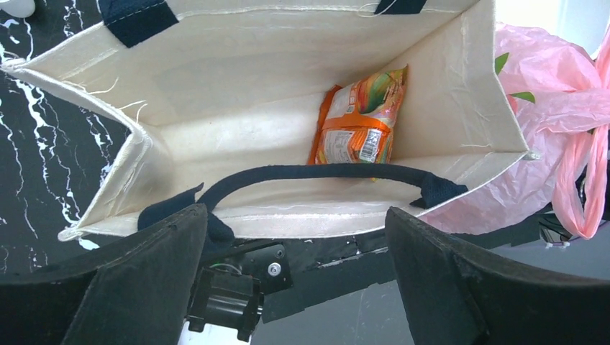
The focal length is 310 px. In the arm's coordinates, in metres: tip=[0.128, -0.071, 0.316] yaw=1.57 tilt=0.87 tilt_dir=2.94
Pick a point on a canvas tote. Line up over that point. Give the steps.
Canvas tote: at (212, 73)
Going straight down, the gripper lands at: (250, 181)
Gap right in the picture: about -0.046 m
Gap up in the picture: about 0.117 m
Picture right, in the arm's axes = (cos(yaw), sin(yaw)) = (cos(1.57), sin(1.57)) = (0.001, 1.000)
Picture up, in the arm's axes = (-sin(yaw), cos(yaw)) = (-1.000, 0.001)
Move = gap right * picture right + gap up * picture up = -0.046 * (0.001, 1.000) + 0.117 * (-1.000, 0.001) = (-0.117, -0.046) m
Goal = tip + move = (0.128, -0.071) + (-0.117, -0.046) = (0.011, -0.117) m
Distance to move = sqrt((-0.117)^2 + (-0.046)^2) = 0.126 m
Already lined up (within 0.02 m)? 0.126 >= 0.02, so no
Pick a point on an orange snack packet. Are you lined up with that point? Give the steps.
Orange snack packet: at (359, 108)
Going straight down, the gripper lands at: (250, 181)
Gap right in the picture: about 0.127 m
Gap up in the picture: about 0.092 m
Picture right, in the arm's axes = (cos(yaw), sin(yaw)) = (cos(1.57), sin(1.57)) = (0.001, 1.000)
Picture up, in the arm's axes = (-sin(yaw), cos(yaw)) = (-1.000, 0.001)
Move = gap right * picture right + gap up * picture up = 0.127 * (0.001, 1.000) + 0.092 * (-1.000, 0.001) = (-0.092, 0.127) m
Goal = tip + move = (0.128, -0.071) + (-0.092, 0.127) = (0.036, 0.056) m
Distance to move = sqrt((-0.092)^2 + 0.127^2) = 0.157 m
Lined up (within 0.02 m)? 0.157 >= 0.02, so no
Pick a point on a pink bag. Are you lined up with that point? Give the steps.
Pink bag: at (552, 70)
Going straight down, the gripper lands at: (250, 181)
Gap right in the picture: about 0.298 m
Gap up in the picture: about 0.121 m
Picture right, in the arm's axes = (cos(yaw), sin(yaw)) = (cos(1.57), sin(1.57)) = (0.001, 1.000)
Picture up, in the arm's axes = (-sin(yaw), cos(yaw)) = (-1.000, 0.001)
Move = gap right * picture right + gap up * picture up = 0.298 * (0.001, 1.000) + 0.121 * (-1.000, 0.001) = (-0.121, 0.298) m
Goal = tip + move = (0.128, -0.071) + (-0.121, 0.298) = (0.007, 0.227) m
Distance to move = sqrt((-0.121)^2 + 0.298^2) = 0.322 m
Lined up (within 0.02 m)? 0.322 >= 0.02, so no
